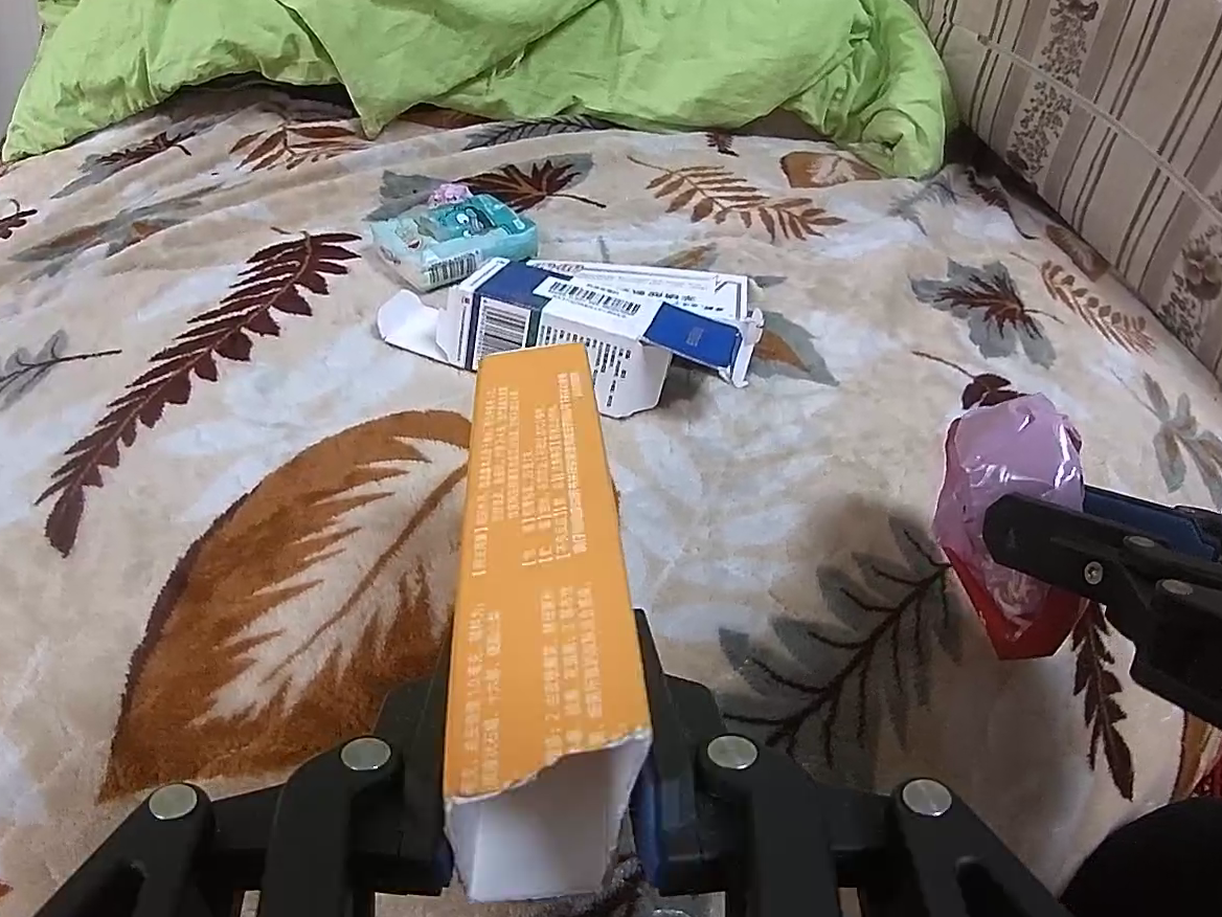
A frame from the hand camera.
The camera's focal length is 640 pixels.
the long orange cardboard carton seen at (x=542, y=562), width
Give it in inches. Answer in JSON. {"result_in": 0.9}
